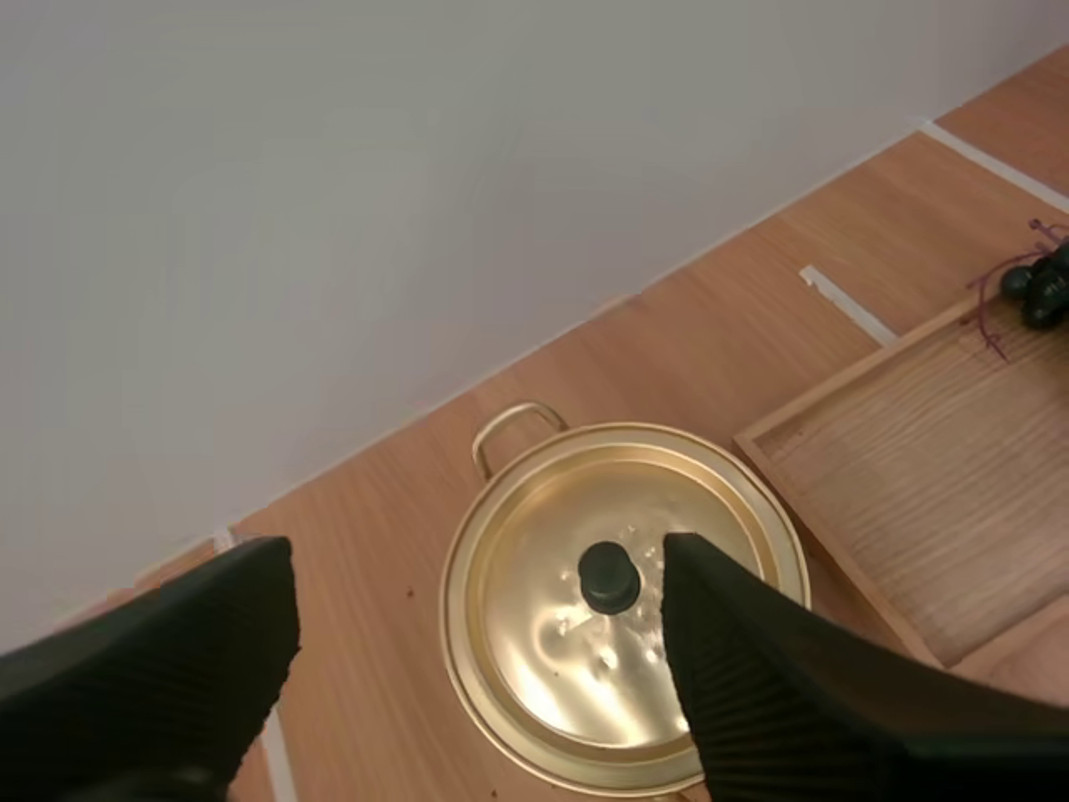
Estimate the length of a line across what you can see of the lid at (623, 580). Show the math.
Physical size: about 17.1 cm
Edges: (513, 760), (709, 443)
Size in pixels = sqrt((709 - 513)^2 + (760 - 443)^2) = 373 px
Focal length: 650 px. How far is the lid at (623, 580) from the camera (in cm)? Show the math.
Depth = focal length * physical size / size in pixels = 650 * 17.1 / 373 = 29.8 cm
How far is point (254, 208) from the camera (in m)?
0.30
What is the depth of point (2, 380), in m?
0.30
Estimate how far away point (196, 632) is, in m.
0.08
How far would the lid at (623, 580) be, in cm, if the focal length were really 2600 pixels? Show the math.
Depth = focal length * physical size / size in pixels = 2600 * 17.1 / 373 = 119.2 cm
